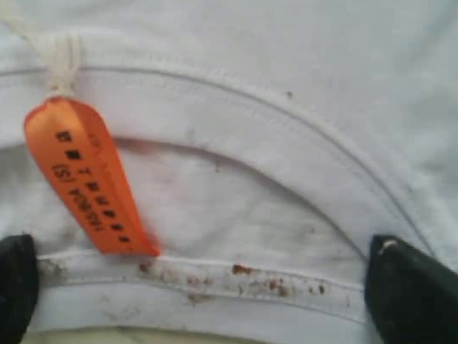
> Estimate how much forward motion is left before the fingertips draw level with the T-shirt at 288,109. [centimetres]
0.7 cm.
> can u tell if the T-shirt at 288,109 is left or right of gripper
Right!
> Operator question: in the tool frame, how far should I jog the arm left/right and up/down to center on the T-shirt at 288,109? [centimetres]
2.2 cm to the right / 4.4 cm up.
